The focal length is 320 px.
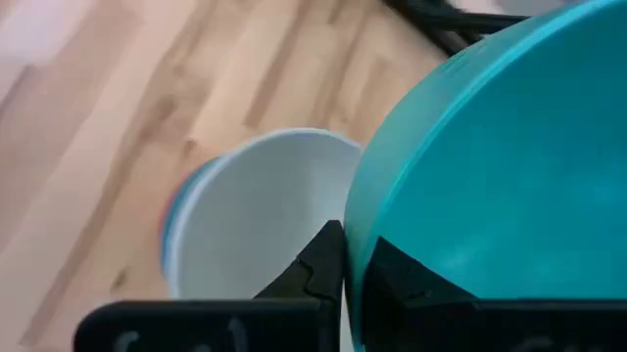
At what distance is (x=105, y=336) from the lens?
3.6 centimetres

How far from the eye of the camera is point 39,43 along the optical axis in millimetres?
284

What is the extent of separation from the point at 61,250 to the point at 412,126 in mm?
333

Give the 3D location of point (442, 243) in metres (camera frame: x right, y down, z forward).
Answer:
(0.054, 0.028, 0.135)

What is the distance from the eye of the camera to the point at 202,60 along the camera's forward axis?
350 mm

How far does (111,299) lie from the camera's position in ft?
0.973

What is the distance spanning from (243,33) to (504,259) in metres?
0.355

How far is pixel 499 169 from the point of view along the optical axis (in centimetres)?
13.0

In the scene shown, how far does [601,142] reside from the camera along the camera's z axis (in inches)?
5.00

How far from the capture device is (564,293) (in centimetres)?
14.3

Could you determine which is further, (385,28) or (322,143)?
(385,28)

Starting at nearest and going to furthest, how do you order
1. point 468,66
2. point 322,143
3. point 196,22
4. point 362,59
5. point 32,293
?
point 468,66 < point 322,143 < point 32,293 < point 196,22 < point 362,59

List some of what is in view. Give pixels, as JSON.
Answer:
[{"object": "white bowl", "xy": [260, 220]}]

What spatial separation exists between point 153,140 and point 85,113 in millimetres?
62

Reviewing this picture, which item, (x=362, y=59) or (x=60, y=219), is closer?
(x=60, y=219)

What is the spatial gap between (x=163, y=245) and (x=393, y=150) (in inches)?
11.72

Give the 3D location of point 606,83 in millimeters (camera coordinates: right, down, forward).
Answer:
(103, -34, 111)

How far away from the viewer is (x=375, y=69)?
464 millimetres
